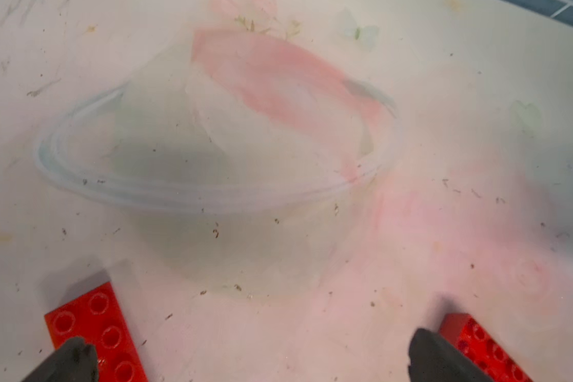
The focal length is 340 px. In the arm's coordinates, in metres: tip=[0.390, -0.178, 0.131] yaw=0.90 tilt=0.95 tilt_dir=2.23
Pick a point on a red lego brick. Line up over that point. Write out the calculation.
Red lego brick: at (462, 333)
Spot straight below the gripper: (187, 329)
Gap right in the picture ≈ 0.173 m
Gap up in the picture ≈ -0.003 m
Picture right, in the arm's axes = (cos(yaw), sin(yaw)) = (cos(0.90), sin(0.90)) = (0.622, 0.783)
Picture up, in the arm's axes = (-sin(yaw), cos(yaw)) = (-0.783, 0.622)
Move = gap right · picture right + gap up · picture up = 0.173 · (0.622, 0.783) + (-0.003) · (-0.783, 0.622) = (0.110, 0.134) m
Target = tip + move = (0.390, -0.178) + (0.110, 0.134) = (0.500, -0.044) m
Distance to move = √(0.110² + 0.134²) = 0.173 m
Lined up before moving (within 0.02 m)? 0.173 ≥ 0.02, so no
